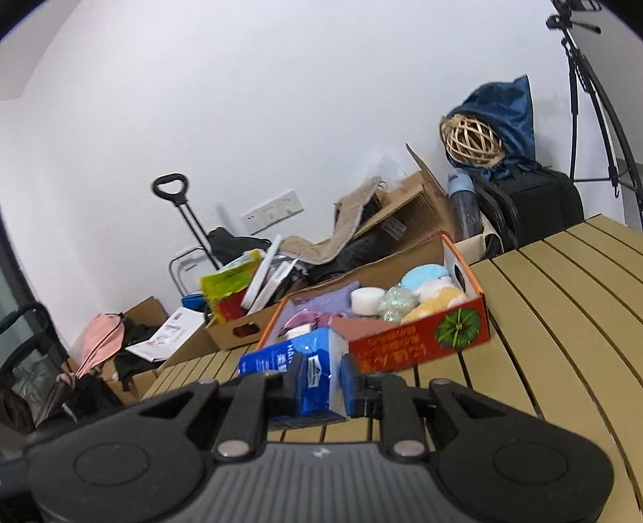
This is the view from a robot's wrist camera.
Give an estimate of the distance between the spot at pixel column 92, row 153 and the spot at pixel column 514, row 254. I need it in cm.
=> Somewhere around 186.8 cm.
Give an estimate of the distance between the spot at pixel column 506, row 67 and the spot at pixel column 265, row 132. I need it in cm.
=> Somewhere around 96.0 cm.
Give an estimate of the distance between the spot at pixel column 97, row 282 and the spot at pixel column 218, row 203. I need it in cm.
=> Somewhere around 110.7 cm.
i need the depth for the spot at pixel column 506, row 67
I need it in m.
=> Roughly 0.701 m.
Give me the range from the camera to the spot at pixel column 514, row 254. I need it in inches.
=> The spot at pixel column 514, row 254 sits about 18.1 in away.
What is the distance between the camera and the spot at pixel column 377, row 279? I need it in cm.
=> Roughly 55.6 cm from the viewpoint.
